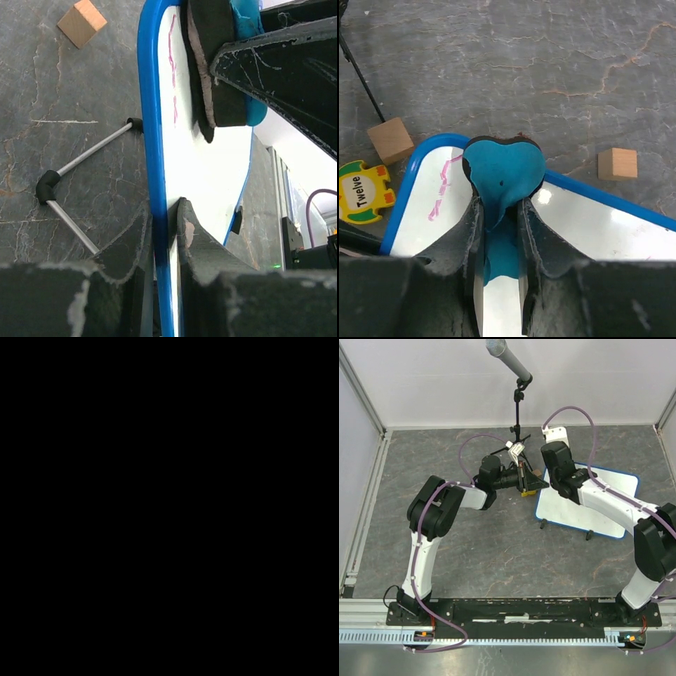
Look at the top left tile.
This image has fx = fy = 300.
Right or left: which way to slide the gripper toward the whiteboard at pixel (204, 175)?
right
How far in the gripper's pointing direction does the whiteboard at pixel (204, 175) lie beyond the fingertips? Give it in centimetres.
2.1
